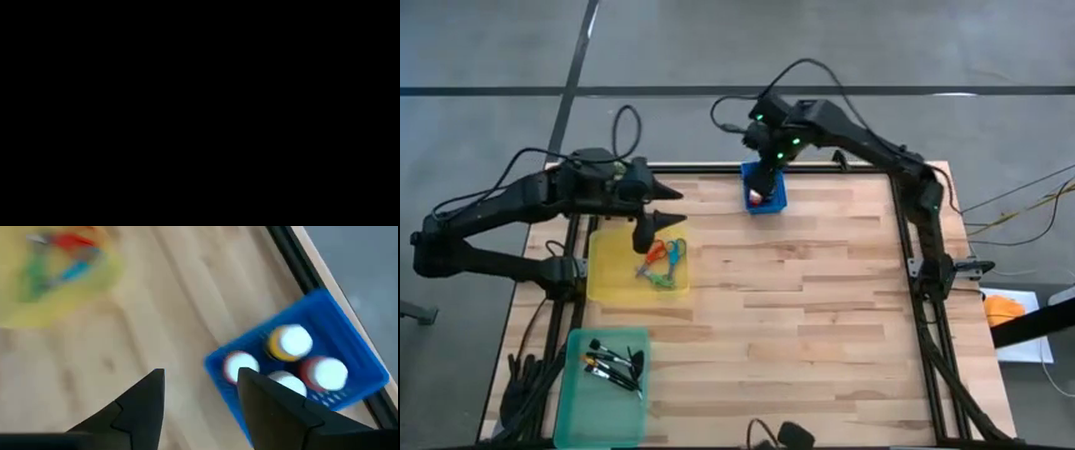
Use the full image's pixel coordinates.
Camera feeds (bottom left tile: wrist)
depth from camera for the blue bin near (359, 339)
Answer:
26.4 centimetres.
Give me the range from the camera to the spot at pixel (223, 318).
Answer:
33.7 centimetres.
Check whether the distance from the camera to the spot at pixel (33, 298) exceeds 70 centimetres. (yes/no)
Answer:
No.
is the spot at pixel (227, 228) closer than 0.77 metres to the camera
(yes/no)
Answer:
Yes.
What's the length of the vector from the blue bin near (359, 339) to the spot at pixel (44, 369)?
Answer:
40.5 centimetres.
